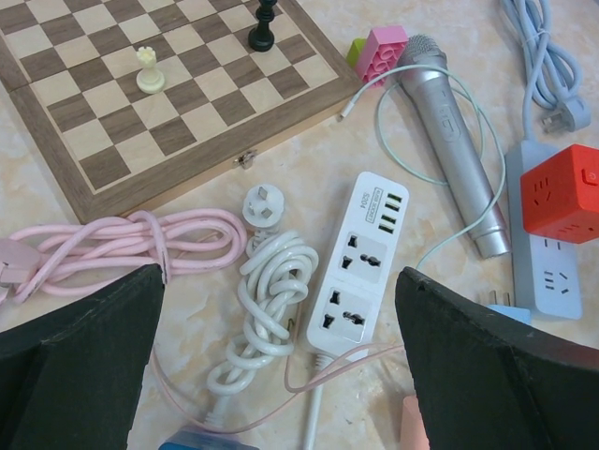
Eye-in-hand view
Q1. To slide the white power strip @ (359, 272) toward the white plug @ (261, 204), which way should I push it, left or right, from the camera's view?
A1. left

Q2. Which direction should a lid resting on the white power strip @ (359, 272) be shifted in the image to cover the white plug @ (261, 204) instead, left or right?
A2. left

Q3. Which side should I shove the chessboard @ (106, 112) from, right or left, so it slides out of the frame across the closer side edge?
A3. right

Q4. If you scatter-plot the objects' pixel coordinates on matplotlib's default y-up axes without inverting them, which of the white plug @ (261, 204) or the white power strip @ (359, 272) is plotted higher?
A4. the white power strip

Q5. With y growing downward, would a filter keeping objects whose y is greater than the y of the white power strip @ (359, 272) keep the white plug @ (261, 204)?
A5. no

